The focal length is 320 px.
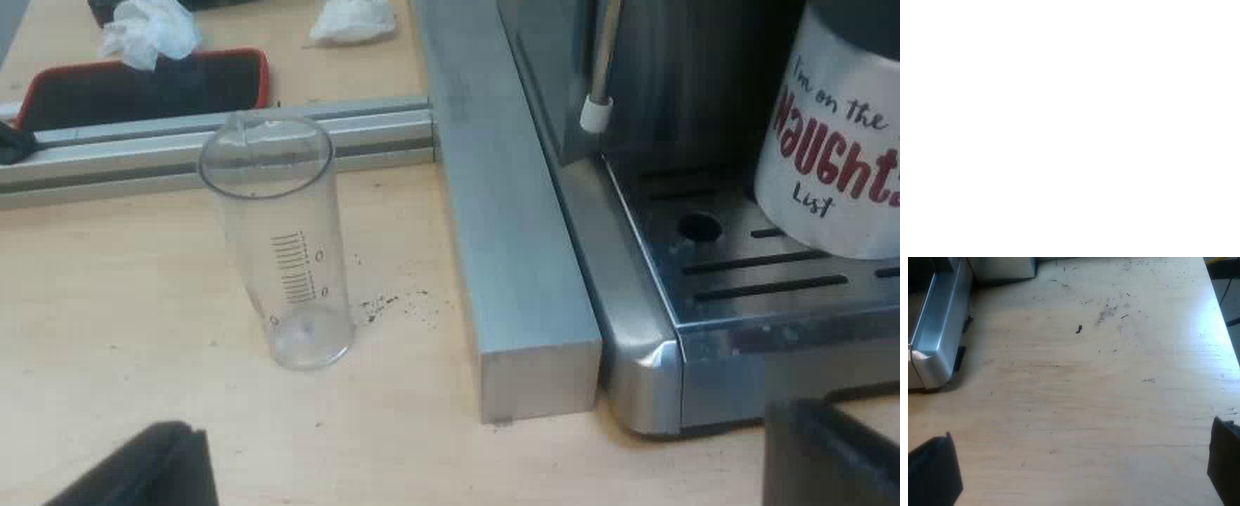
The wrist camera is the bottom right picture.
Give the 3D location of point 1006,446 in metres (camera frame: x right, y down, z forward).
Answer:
(-0.068, 0.057, 0.302)

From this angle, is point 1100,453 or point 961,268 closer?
point 1100,453

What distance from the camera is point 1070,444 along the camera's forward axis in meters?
0.296

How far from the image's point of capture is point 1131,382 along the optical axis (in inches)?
12.81

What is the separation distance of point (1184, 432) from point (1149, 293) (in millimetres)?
189

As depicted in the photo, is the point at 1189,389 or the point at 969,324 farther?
the point at 969,324

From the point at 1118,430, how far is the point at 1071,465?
54 millimetres

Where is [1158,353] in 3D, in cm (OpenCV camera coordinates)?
(8.6, -3.7, 34.2)

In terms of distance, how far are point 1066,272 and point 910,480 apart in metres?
0.400

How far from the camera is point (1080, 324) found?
0.379 metres

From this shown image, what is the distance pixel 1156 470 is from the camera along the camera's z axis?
0.274 metres

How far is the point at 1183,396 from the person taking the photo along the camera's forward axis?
310 millimetres

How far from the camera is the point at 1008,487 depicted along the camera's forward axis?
0.921 ft

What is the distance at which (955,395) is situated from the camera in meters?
0.342

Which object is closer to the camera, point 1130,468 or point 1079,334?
point 1130,468

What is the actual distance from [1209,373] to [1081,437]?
0.473 feet

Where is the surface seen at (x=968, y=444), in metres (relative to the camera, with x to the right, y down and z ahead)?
(-0.107, 0.055, 0.309)

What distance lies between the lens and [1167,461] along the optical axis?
277mm

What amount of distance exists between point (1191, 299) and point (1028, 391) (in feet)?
0.725

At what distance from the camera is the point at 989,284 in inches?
17.05

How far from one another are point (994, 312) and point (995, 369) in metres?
0.092
